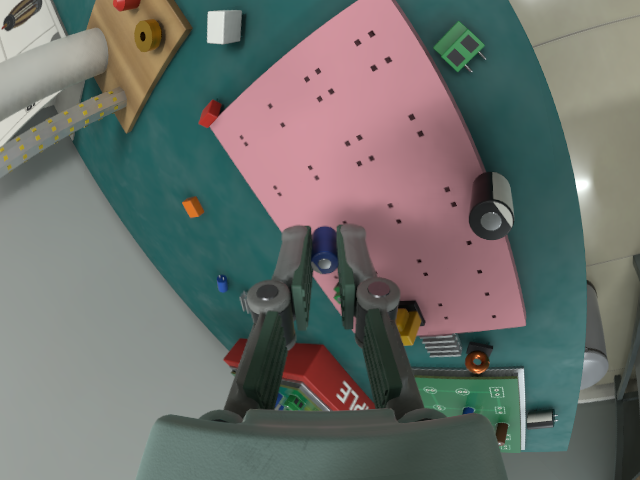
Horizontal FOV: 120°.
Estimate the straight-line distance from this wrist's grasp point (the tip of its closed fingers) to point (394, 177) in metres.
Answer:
0.07

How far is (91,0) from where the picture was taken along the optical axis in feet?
0.64

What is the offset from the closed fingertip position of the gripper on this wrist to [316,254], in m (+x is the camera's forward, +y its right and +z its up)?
(-0.003, -0.004, 0.004)

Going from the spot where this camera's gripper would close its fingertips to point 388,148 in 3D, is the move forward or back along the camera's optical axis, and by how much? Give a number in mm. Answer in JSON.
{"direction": "forward", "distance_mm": 26}

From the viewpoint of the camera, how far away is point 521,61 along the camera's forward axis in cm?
10.8

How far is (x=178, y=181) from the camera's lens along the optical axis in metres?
0.30

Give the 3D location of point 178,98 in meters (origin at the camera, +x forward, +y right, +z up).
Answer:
(0.227, -0.124, 0.124)

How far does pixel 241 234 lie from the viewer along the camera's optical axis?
0.30 meters

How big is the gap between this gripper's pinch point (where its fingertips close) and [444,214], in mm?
83

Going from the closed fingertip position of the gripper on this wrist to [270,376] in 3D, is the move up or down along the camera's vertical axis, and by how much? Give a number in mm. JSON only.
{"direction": "down", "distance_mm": 30}

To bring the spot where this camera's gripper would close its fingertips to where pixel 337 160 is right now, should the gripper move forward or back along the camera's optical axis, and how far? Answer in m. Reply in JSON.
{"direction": "forward", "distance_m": 0.046}

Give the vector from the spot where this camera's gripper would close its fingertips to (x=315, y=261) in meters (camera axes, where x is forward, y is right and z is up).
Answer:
(-0.001, -0.004, 0.001)

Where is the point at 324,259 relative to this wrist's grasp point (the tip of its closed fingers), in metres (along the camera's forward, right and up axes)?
(-0.002, 0.000, 0.002)

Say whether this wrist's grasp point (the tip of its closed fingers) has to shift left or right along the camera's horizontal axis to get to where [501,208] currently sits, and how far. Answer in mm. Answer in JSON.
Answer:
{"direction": "right", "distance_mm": 78}

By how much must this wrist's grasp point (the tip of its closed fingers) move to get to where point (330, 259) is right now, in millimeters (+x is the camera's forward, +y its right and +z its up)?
(-2, 3, 2)

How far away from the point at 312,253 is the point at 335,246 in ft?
0.04

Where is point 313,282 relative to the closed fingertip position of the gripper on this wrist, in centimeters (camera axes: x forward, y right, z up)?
(15.3, -0.8, -3.0)

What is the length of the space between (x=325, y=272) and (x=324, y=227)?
2.4 centimetres

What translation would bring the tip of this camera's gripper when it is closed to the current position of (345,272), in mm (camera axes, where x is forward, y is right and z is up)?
(-25, 7, -1)
